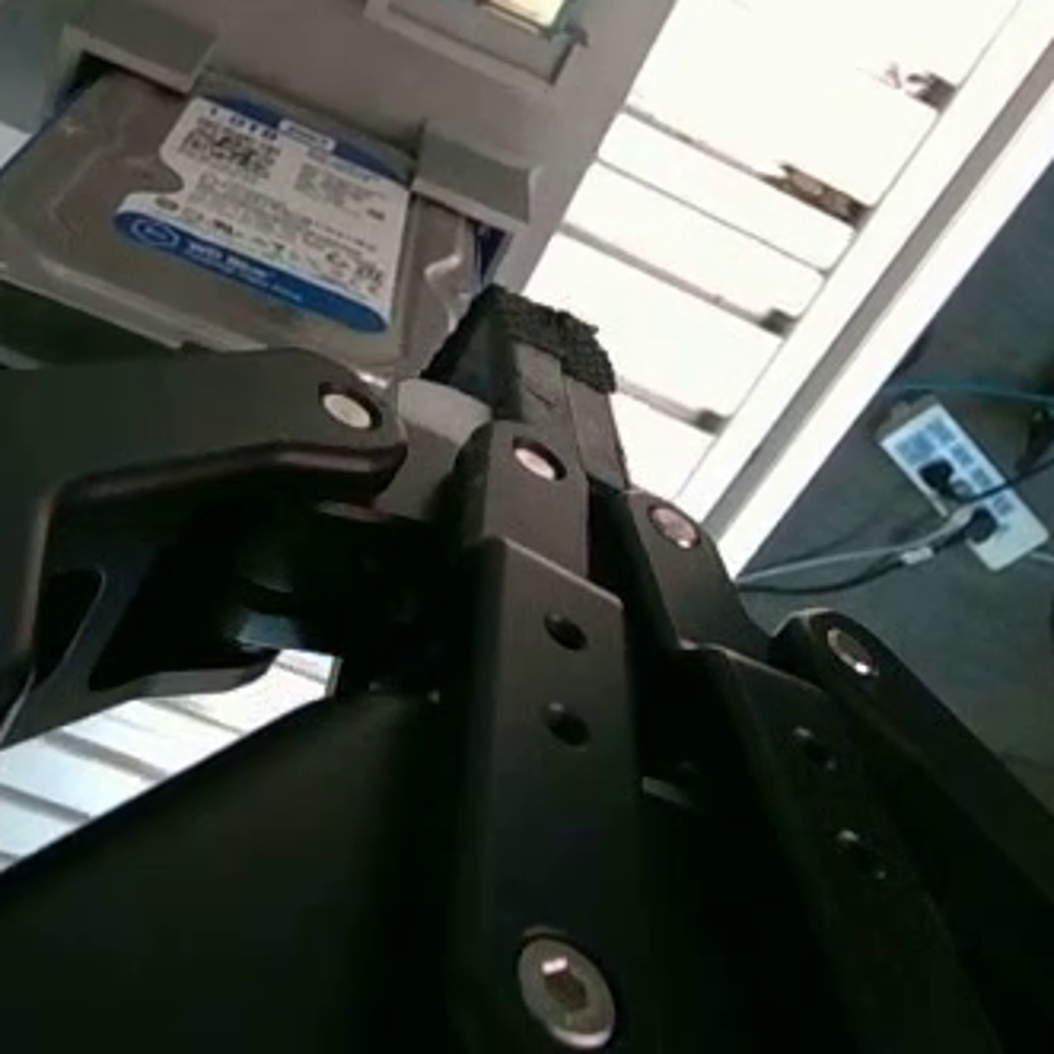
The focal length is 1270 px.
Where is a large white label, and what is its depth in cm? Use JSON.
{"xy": [288, 208], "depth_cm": 28.8}
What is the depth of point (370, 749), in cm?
8.8
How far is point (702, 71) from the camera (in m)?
0.35
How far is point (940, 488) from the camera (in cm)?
138.2
